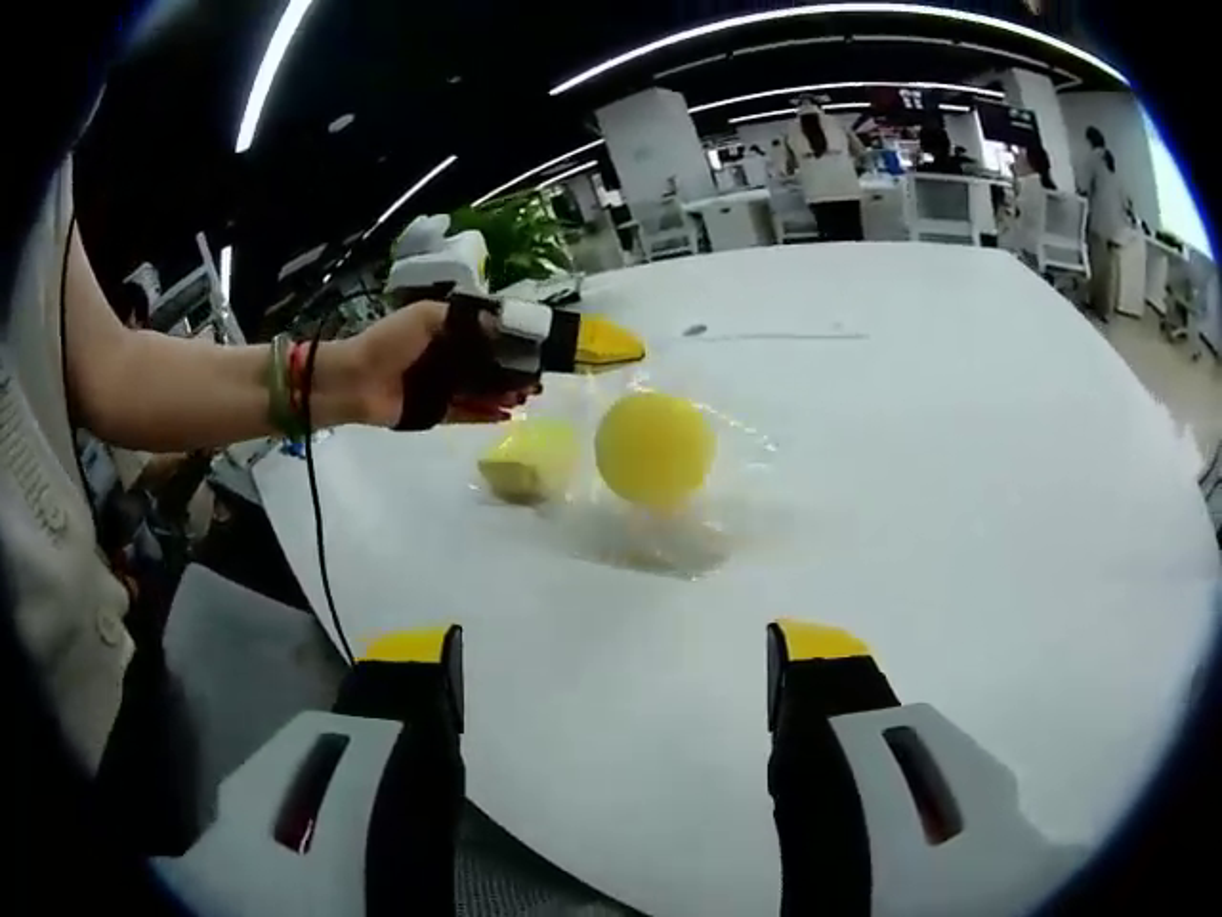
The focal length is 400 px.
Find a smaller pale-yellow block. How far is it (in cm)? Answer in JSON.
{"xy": [529, 459], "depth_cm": 36.8}
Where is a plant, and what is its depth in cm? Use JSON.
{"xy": [516, 241], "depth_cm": 73.6}
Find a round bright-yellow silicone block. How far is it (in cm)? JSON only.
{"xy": [653, 446], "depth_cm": 26.3}
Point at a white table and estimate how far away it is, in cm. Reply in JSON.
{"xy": [953, 440], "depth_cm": 24.9}
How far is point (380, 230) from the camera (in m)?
4.851
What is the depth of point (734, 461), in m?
0.332
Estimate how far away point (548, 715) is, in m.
0.203
